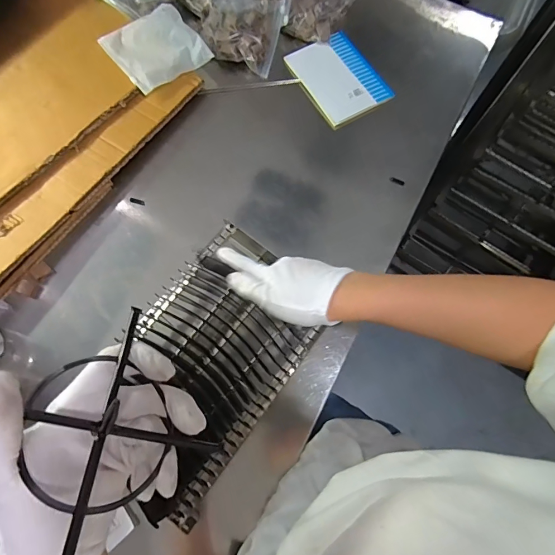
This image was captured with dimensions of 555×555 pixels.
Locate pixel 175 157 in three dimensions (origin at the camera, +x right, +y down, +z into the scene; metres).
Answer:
(-0.172, -0.203, 0.644)

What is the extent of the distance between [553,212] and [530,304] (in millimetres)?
632

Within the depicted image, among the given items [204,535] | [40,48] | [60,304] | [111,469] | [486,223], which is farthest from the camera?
[486,223]

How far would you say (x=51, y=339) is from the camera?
51.3 cm

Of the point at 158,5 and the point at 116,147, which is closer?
the point at 116,147

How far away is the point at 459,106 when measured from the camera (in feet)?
2.185

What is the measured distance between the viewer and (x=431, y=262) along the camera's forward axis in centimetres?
116.3

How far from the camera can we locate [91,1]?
0.684 metres

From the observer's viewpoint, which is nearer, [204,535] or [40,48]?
[204,535]

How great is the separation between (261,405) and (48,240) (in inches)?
15.25

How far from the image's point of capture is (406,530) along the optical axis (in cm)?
22.4

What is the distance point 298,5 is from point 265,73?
0.491 feet

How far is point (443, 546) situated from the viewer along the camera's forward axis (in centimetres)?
20.6

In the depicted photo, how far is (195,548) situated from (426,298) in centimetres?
50.4

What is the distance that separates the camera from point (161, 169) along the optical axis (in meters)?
0.637

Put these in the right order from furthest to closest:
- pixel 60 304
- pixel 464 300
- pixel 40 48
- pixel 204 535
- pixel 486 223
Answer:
pixel 486 223, pixel 40 48, pixel 204 535, pixel 60 304, pixel 464 300

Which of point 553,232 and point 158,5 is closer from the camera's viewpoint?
point 158,5

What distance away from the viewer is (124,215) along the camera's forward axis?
1.946 ft

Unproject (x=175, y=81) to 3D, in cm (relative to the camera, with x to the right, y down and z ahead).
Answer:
(-16.8, -32.3, 62.9)

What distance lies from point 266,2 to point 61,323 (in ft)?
2.117

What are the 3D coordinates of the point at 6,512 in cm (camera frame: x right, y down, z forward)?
(-14.0, 12.1, 19.7)

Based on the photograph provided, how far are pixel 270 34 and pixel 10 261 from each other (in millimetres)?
565

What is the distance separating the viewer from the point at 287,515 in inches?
15.96
